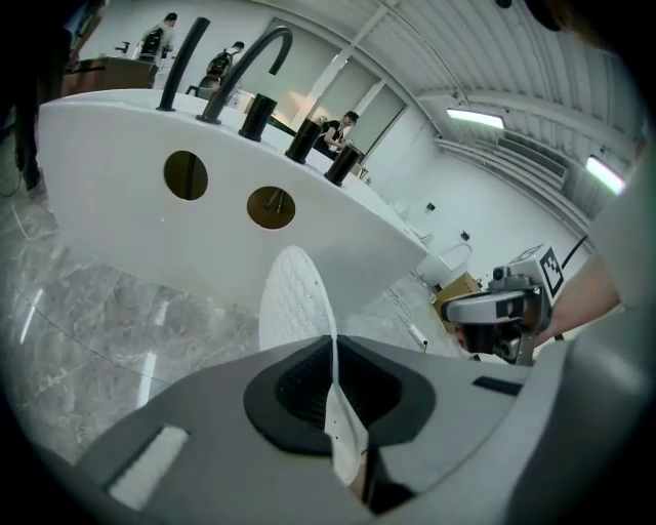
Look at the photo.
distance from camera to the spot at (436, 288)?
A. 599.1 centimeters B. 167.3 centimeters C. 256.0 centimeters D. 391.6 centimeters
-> C
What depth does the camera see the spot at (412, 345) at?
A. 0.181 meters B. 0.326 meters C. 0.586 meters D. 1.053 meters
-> D
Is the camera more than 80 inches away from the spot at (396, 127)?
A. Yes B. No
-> A
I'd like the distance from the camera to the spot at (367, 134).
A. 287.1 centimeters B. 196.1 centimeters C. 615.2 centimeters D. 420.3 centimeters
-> A
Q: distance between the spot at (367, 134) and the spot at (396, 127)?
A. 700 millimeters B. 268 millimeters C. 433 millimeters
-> A
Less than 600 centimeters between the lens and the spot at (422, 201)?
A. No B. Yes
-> B
